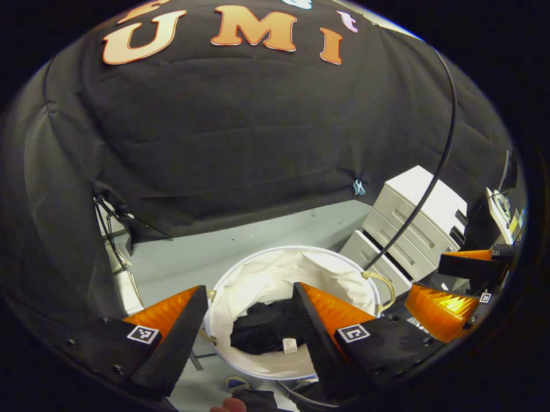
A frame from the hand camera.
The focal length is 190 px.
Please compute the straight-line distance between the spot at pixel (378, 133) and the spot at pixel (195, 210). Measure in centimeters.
122.2 cm
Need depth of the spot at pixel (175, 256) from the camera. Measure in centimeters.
94.8 cm
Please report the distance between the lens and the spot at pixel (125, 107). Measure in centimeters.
39.9 cm
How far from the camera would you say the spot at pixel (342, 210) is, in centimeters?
137.7 cm
